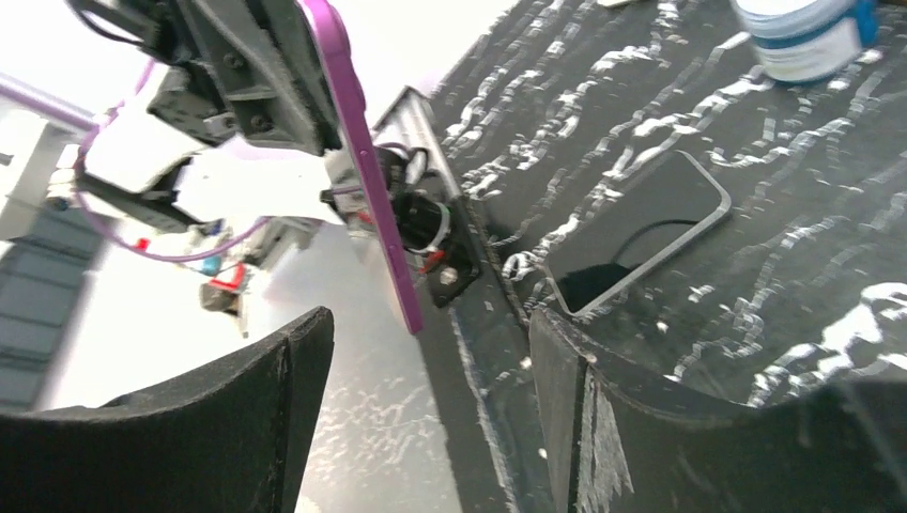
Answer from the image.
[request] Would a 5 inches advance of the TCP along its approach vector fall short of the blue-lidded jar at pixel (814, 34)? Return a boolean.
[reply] True
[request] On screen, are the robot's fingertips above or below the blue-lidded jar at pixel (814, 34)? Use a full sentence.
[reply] The robot's fingertips appear below the blue-lidded jar at pixel (814, 34) in the shot.
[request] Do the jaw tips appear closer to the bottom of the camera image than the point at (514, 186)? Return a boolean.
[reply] True.
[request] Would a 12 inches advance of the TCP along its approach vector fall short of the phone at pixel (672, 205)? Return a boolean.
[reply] False
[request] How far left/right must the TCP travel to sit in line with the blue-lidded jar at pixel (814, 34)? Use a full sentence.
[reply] Lining my fingers up with the blue-lidded jar at pixel (814, 34) takes a sideways move of 0.234 metres right.
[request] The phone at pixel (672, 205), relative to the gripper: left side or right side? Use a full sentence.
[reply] In the photo, the phone at pixel (672, 205) is found to the right of the gripper.
